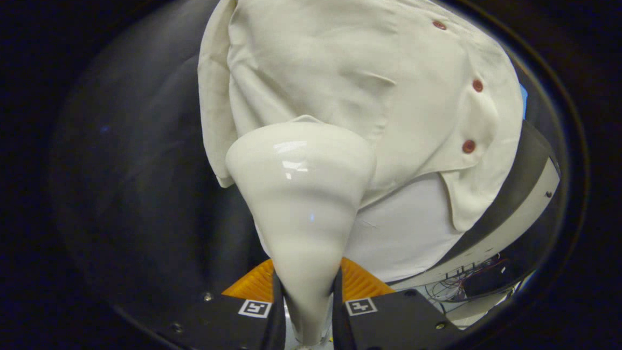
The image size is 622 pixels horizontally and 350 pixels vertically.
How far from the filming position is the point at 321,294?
0.087m

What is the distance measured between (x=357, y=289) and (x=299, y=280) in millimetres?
36

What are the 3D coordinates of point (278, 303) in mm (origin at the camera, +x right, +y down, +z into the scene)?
(-17, 78, 65)

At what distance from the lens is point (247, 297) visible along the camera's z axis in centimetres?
6.6

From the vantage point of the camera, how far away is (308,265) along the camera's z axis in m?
0.090

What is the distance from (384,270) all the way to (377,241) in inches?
2.62

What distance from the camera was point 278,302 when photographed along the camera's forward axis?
66 mm

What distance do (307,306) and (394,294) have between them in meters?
0.061

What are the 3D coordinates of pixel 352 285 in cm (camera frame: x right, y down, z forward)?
(2.6, 7.7, 8.4)

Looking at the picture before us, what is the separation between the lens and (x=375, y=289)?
0.074 meters

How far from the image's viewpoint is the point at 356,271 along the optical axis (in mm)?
101

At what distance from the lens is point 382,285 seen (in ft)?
0.254

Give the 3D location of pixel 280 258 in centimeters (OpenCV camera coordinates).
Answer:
(-1.9, 5.9, 9.5)

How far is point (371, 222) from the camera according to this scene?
150mm

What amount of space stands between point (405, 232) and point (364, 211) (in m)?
0.059

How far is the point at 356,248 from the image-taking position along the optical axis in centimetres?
16.4
